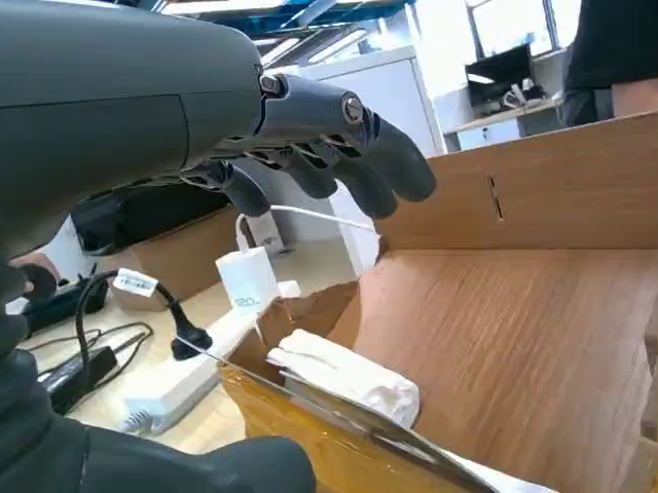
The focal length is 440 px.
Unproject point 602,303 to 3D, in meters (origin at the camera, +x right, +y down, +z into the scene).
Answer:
(0.121, 0.025, 0.194)

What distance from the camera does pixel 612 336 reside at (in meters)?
0.178

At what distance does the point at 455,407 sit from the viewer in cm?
18.8

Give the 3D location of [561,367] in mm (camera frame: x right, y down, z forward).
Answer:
(94, 49, 178)

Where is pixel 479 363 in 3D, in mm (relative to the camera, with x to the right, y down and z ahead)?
(68, 53, 199)

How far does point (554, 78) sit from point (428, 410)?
2.397 m

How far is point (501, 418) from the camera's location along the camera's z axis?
173 mm

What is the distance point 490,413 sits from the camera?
17.7 cm

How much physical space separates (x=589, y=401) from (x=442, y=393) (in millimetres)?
58

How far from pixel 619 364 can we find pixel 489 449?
2.32 inches

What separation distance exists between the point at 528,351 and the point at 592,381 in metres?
0.029

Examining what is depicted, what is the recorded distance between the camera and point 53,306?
2.814 ft

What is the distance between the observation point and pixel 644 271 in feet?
0.647

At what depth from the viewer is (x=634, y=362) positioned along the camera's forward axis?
164 millimetres

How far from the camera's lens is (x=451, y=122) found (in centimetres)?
254.2

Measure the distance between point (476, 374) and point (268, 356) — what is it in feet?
0.385

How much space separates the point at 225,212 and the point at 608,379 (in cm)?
67.2

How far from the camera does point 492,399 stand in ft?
0.596
